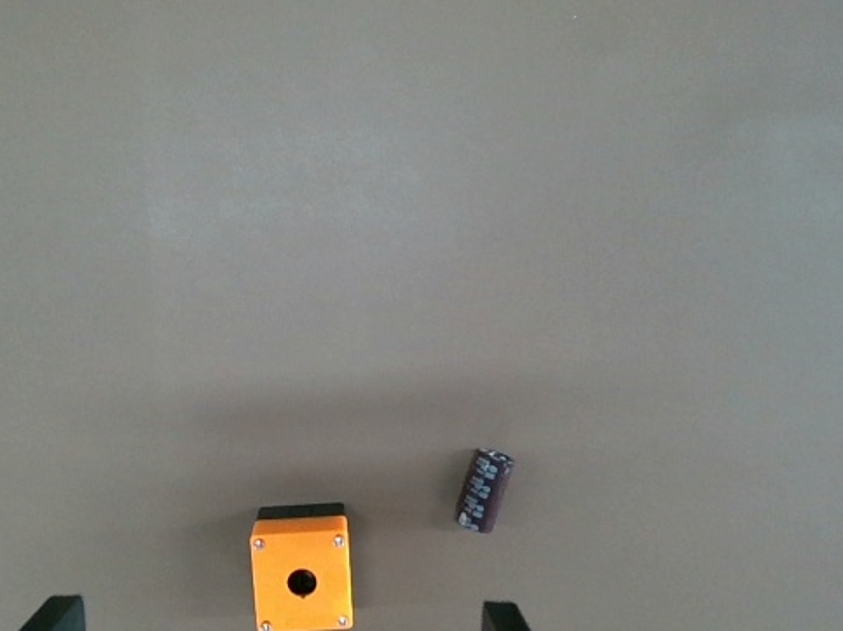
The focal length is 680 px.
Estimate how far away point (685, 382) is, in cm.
54.3
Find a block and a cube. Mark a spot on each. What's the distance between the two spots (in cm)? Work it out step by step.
Block: pixel (482, 490), depth ≈ 53.2 cm
Cube: pixel (302, 574), depth ≈ 52.0 cm
Gap in the image plane ≈ 15.4 cm
Depth gap = 53.2 − 52.0 = 1.2 cm
Total distance = √(gap in the image plane² + depth gap²) = √(15.4² + 1.2²) = 15.4 cm
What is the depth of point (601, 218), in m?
0.522
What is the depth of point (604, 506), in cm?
55.8
